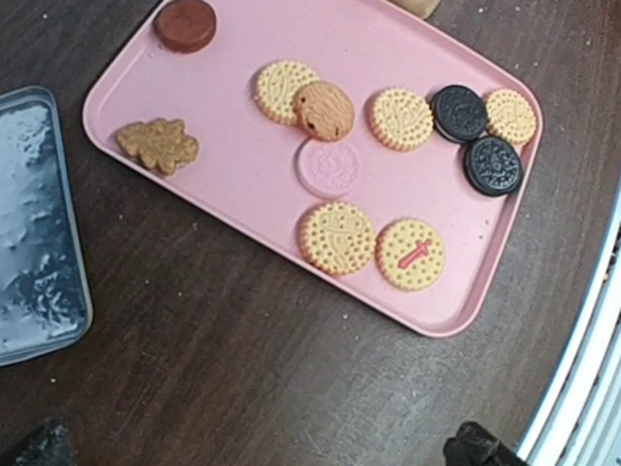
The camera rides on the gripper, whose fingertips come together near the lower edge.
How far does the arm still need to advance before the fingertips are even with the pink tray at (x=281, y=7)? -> approx. 13.0 inches
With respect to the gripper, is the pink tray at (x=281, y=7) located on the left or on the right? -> right
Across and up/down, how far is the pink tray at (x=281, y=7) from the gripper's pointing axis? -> 0.7 inches to the right; 3.1 inches up
